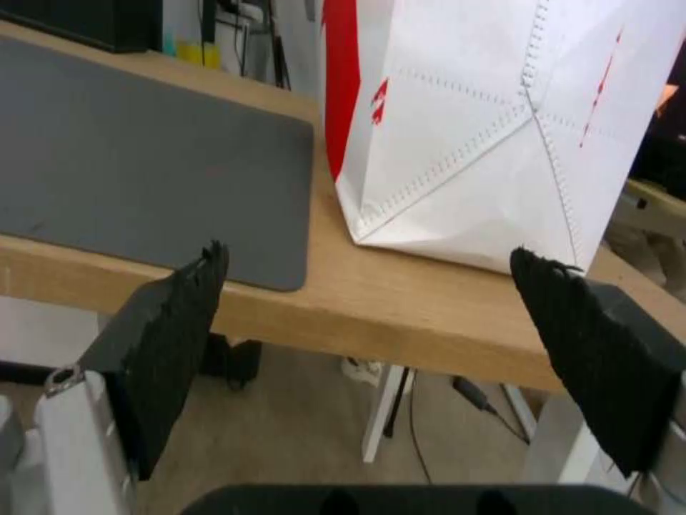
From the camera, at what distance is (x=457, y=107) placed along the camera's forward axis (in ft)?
0.735

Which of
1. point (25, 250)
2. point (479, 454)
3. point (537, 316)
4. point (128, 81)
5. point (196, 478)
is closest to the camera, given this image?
point (537, 316)

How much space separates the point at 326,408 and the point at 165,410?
113.7cm

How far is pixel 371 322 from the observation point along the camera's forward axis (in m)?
0.185

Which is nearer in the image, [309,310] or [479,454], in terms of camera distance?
[309,310]

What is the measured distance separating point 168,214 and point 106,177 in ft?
0.198

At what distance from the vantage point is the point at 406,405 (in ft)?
4.172

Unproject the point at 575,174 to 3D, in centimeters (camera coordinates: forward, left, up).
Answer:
(24.0, -16.2, 4.4)

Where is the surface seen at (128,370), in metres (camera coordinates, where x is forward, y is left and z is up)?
(0.076, 0.047, -0.018)

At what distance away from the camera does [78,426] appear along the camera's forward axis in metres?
0.065

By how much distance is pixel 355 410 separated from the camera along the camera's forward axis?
119.4 centimetres

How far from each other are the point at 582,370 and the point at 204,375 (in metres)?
1.186

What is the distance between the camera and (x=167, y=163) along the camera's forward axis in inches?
11.21

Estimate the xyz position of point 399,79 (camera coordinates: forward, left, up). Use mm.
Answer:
(220, -36, 85)

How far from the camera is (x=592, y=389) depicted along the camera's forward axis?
3.49 inches

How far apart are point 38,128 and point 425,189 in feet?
0.993

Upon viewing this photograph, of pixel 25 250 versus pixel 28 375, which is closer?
pixel 25 250

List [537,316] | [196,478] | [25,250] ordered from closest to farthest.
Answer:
[537,316] → [25,250] → [196,478]

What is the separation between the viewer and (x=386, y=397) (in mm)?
1021

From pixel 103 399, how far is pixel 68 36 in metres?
0.698

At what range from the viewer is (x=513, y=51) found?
0.216 meters

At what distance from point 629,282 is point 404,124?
0.770ft

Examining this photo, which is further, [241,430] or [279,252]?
[241,430]
